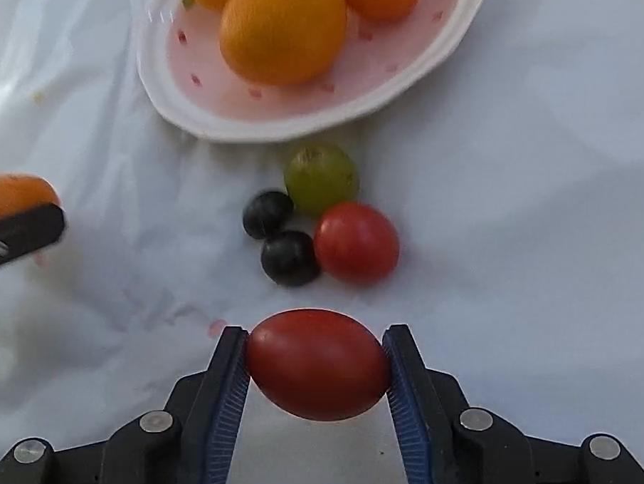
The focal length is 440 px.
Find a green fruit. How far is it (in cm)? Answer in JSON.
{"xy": [319, 173], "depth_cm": 17.3}
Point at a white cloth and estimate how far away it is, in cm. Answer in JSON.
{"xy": [576, 311], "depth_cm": 13.1}
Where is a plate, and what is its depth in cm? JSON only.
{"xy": [193, 89], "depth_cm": 22.2}
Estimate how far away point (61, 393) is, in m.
0.199
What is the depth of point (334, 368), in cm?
10.2
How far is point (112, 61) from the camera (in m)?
0.256
